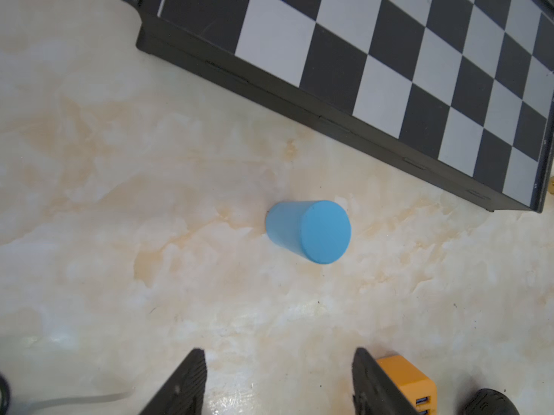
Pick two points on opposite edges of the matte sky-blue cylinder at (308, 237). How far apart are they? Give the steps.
True size ≈ 2.6 cm
Edges: (308, 201), (308, 258)
Size in the image = 258 − 201 = 57 px
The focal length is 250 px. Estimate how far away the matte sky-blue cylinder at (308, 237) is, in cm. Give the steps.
Distance = focal length × true size / size in the image = 250 × 2.6 / 57 = 11.4 cm
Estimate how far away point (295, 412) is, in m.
0.19
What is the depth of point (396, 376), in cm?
19.1
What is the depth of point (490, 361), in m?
0.26
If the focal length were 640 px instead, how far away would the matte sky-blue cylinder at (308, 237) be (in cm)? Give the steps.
Distance = focal length × true size / size in the image = 640 × 2.6 / 57 = 29.2 cm
